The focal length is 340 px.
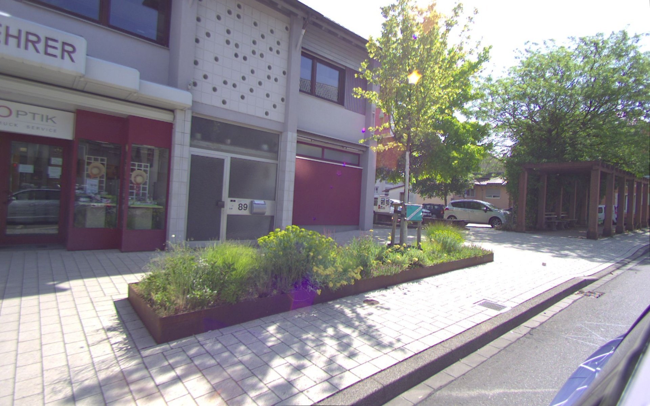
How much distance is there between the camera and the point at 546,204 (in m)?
16.4

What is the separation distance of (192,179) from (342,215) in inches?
205

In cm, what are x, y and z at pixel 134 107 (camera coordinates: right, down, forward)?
(-356, -169, 643)

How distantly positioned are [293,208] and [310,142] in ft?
6.69

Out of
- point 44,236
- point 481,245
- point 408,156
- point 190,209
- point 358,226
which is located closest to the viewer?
point 44,236

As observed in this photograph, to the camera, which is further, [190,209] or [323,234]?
[323,234]

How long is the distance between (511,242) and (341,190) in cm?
577

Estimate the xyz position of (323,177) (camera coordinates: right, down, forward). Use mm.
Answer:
(78, -640, 10462)

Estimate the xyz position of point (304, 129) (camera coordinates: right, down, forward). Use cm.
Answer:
(-47, -192, 963)

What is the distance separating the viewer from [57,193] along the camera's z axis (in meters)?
6.84

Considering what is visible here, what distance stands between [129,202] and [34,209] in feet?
5.34

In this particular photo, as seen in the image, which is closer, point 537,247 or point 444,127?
point 537,247

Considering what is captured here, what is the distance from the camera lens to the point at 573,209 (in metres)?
19.7

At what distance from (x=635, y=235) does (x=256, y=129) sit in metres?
16.1

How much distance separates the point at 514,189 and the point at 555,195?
4.77m

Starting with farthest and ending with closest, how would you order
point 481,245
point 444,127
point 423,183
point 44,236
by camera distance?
1. point 423,183
2. point 444,127
3. point 481,245
4. point 44,236

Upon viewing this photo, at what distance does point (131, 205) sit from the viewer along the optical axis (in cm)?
661

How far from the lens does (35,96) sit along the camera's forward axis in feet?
18.2

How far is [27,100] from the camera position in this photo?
6027 millimetres

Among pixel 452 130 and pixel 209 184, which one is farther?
pixel 452 130

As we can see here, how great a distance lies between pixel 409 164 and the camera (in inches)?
590

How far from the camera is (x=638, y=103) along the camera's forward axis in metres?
15.9

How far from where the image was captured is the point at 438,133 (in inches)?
599
